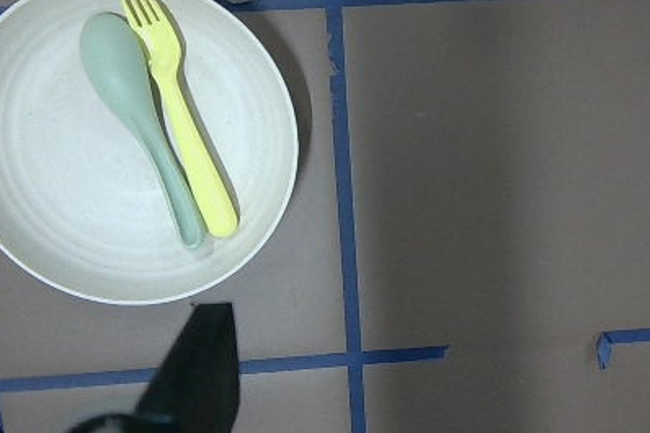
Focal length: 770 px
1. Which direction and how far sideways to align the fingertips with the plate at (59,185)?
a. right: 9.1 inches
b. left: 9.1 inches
b
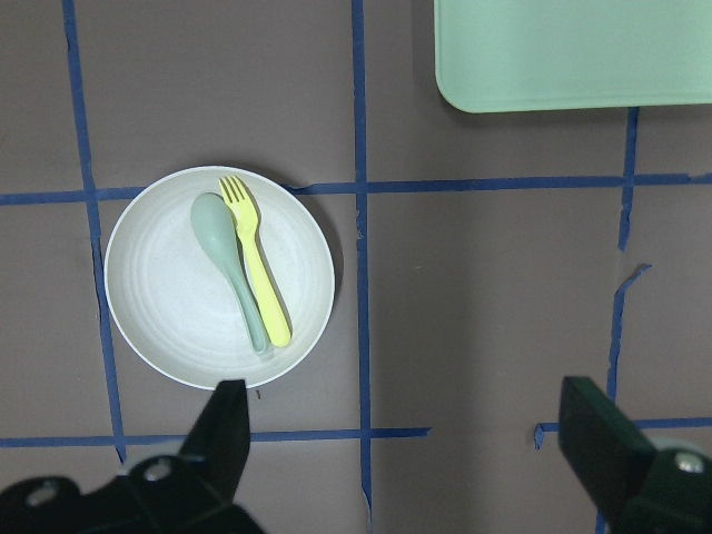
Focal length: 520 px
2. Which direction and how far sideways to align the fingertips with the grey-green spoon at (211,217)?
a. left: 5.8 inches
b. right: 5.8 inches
a
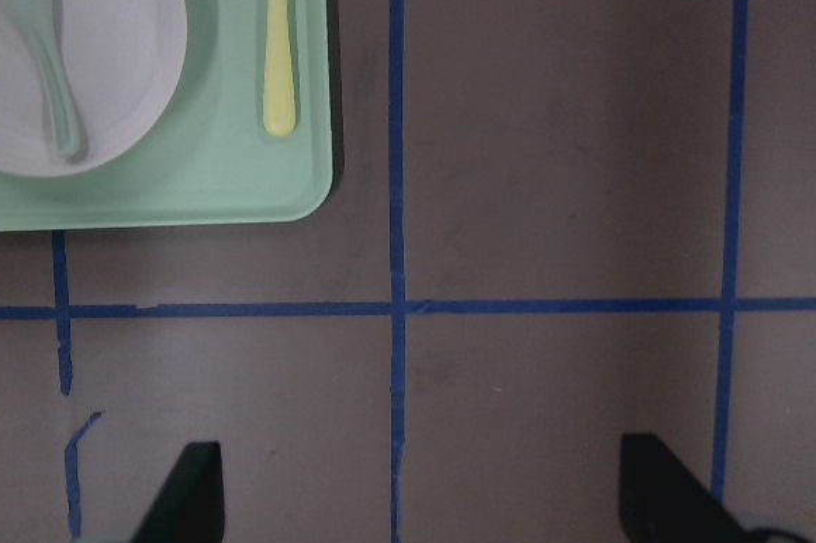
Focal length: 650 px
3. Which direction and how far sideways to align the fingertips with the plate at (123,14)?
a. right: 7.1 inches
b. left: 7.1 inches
b
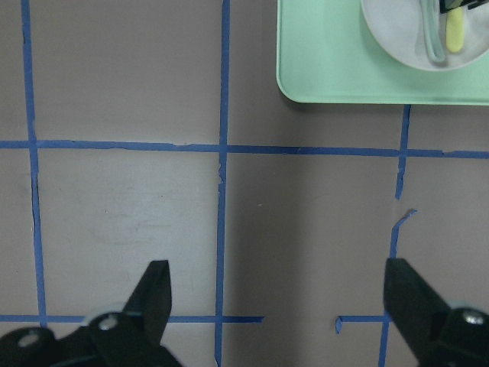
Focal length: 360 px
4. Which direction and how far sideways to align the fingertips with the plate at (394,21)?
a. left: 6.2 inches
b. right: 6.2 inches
b
